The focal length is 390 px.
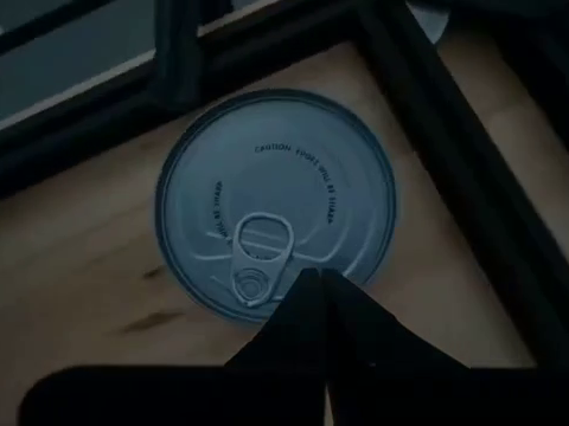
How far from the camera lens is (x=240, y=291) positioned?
122mm

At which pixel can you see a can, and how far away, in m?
(277,201), 0.126 m

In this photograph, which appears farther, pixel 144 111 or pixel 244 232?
pixel 144 111

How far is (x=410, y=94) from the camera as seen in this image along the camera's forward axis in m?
0.17

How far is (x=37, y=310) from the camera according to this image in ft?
0.58

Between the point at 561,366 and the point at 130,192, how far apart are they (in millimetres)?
193

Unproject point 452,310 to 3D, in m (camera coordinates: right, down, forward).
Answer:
(0.069, 0.040, 0.157)

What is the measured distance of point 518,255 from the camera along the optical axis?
14.8 centimetres

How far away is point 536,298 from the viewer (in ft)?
0.47

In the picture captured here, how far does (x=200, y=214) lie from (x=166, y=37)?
8.5 centimetres

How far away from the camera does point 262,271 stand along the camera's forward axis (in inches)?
4.83

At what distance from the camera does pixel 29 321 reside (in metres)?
0.18

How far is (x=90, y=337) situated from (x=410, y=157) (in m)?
0.17

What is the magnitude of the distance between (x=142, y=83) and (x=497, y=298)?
18.3 centimetres

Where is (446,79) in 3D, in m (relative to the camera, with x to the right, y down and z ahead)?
(0.069, -0.057, 0.163)

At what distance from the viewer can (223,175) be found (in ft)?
0.43

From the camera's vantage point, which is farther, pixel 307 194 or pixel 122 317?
pixel 122 317
